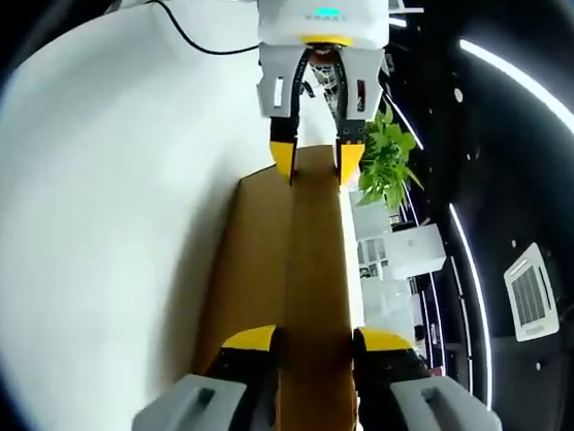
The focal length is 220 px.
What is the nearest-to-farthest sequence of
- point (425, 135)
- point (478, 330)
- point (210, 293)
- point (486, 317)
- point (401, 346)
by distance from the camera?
1. point (401, 346)
2. point (210, 293)
3. point (486, 317)
4. point (478, 330)
5. point (425, 135)

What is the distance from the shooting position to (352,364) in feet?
0.28

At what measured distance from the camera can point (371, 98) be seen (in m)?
0.15

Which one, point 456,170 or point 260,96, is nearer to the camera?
point 260,96

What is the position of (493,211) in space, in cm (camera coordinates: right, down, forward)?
(290.0, -13.5, 202.7)

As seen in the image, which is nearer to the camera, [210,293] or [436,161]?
[210,293]

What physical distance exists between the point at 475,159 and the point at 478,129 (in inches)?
19.56

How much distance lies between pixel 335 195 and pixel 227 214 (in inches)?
4.90

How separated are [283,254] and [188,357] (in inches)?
4.65

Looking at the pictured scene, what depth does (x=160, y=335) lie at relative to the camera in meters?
0.12

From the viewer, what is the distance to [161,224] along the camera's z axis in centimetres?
15.7

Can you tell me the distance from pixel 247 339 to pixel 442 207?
193.19 inches

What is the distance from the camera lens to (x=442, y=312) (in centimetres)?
386.9

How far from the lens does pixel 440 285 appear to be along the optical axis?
4.21m

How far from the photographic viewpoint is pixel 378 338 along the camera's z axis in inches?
3.30

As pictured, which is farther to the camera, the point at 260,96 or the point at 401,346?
the point at 260,96

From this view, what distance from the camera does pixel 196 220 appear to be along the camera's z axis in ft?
0.64

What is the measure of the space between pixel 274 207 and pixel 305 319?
10.7 cm

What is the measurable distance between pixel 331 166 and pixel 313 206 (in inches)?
2.30

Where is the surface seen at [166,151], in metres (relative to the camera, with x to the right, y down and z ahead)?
(-0.113, -0.061, 0.174)

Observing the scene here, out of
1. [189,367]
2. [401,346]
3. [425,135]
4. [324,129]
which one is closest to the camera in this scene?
[401,346]

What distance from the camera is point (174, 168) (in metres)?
0.18

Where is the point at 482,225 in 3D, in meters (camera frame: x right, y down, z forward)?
(3.041, 0.092, 2.377)
